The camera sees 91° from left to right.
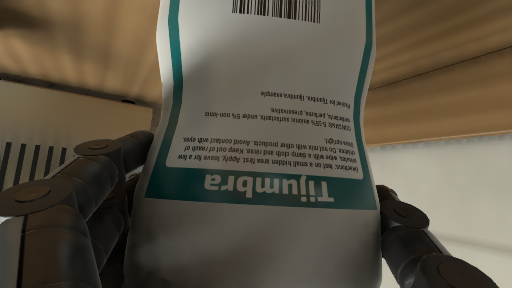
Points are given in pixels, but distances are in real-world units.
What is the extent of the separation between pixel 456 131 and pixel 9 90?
0.574 m

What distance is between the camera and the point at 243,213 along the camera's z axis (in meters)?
0.090

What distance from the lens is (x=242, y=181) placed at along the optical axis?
0.303 ft

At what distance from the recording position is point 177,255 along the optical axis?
88 millimetres

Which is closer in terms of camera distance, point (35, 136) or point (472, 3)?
point (472, 3)

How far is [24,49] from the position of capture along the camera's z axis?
0.297 metres

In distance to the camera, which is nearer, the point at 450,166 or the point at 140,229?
the point at 140,229

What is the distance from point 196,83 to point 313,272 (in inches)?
3.30

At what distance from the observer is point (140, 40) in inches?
10.28

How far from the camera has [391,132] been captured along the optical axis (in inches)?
12.46

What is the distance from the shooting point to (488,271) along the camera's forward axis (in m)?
0.233

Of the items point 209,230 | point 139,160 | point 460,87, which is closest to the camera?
point 209,230

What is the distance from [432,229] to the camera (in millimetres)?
276

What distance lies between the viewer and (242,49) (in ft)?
0.336

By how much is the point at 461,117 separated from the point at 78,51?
420 mm

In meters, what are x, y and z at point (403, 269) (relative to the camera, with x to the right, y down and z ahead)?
(0.052, 0.044, 0.089)

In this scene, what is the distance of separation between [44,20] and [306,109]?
27.3 cm

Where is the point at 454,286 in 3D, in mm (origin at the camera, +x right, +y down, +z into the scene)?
(57, 41, 74)

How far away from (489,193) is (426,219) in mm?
200

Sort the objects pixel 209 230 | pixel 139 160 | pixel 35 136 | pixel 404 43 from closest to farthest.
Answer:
pixel 209 230 < pixel 139 160 < pixel 404 43 < pixel 35 136

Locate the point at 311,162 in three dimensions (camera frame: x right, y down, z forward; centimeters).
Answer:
(2.1, 0.7, 9.8)

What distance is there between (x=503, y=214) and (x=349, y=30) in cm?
24.5

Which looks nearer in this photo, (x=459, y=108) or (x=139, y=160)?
(x=139, y=160)
